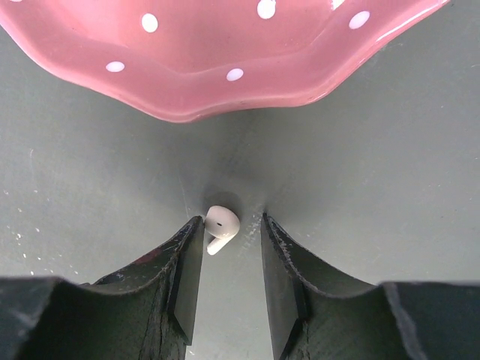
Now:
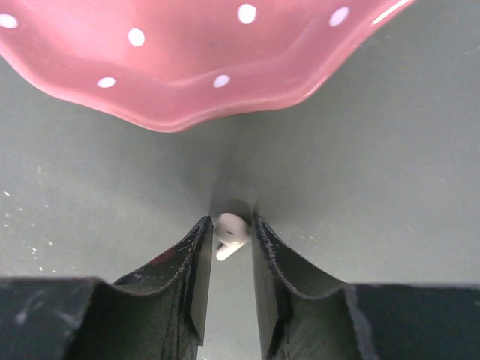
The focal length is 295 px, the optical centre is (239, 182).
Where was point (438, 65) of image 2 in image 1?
[446, 75]
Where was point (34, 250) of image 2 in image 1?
[18, 236]
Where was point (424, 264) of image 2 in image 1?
[414, 266]
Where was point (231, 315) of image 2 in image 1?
[221, 309]
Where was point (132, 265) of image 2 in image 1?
[122, 257]
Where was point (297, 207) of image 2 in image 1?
[297, 205]
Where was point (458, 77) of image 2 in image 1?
[463, 88]
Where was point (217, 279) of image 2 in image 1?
[210, 273]
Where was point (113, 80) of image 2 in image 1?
[122, 65]
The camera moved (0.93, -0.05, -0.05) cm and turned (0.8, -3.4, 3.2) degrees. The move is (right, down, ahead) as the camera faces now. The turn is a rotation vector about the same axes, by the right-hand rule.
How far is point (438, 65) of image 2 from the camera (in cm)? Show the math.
Match in image 1: (446, 75)
Lens distortion: small
Corrected for the turn = (446, 75) rotated by (-0.8, 3.4, -3.2) degrees = (465, 63)
Disparity in x = 465 − 438 = 27 px
Pixels from centre = 465 − 239 = 226 px
Depth = (focal length × move right − pixels from centre × move ahead) / disparity = (295 × 0.93 − 226 × (-0.05)) / 27 = (274.35 − (-11.3)) / 27 = 285.65 / 27 = 10.6 cm
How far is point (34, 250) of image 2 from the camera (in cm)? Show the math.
Match in image 1: (18, 236)
Lens distortion: small
Corrected for the turn = (18, 236) rotated by (-0.8, 3.4, -3.2) degrees = (47, 249)
Disparity in x = 47 − 34 = 13 px
Pixels from centre = 47 − 239 = -192 px
Depth = (focal length × move right − pixels from centre × move ahead) / disparity = (295 × 0.93 − (-192) × (-0.05)) / 13 = (274.35 − 9.6) / 13 = 264.75 / 13 = 20.4 cm
